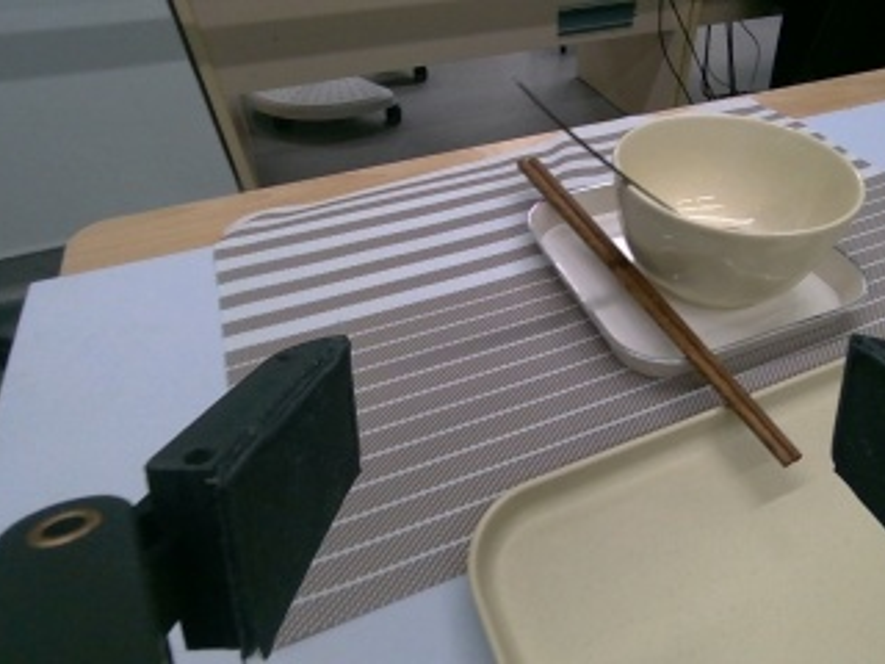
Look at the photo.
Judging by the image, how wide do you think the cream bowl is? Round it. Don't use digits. eleven centimetres
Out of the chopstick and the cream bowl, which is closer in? the chopstick
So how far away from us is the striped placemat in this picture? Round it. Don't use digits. thirty-five centimetres
